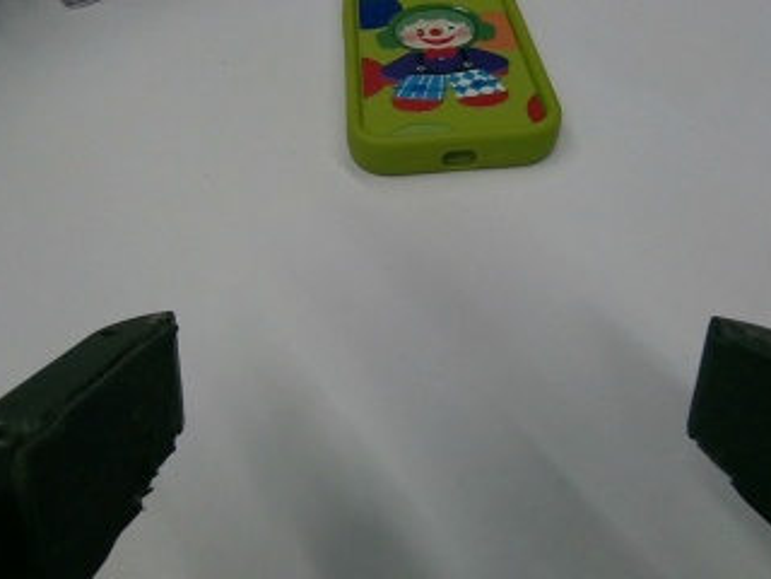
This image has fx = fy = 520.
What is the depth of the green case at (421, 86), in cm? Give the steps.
Actual span ≈ 7.4 cm
Endpoints: (348, 86), (550, 86)
Apparent span = 550 − 348 = 202 px
Depth = focal length × actual span / apparent span = 520 × 7.4 / 202 = 19.0 cm
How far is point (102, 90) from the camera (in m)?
0.227
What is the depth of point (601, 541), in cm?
11.5
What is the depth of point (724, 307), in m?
0.145
